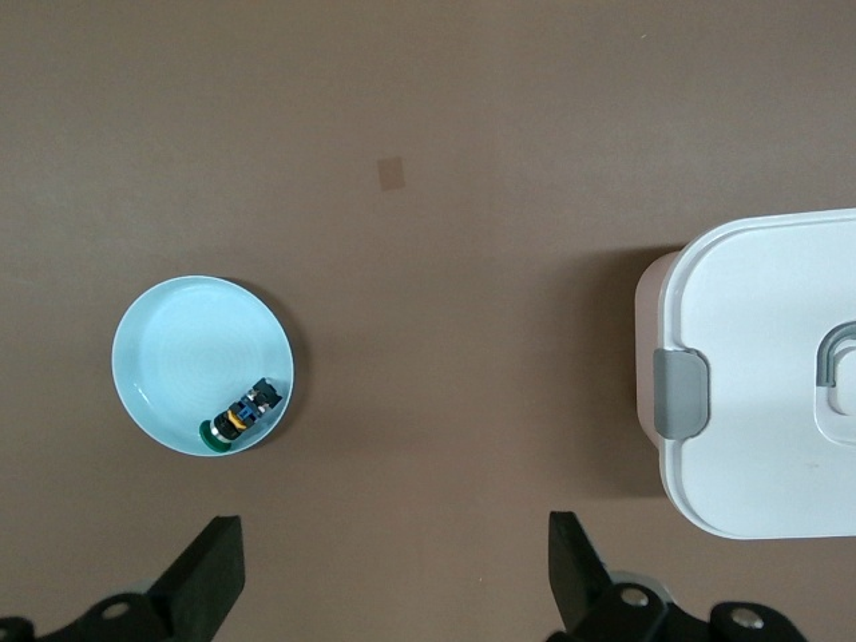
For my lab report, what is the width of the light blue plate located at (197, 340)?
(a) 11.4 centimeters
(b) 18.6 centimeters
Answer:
(b) 18.6 centimeters
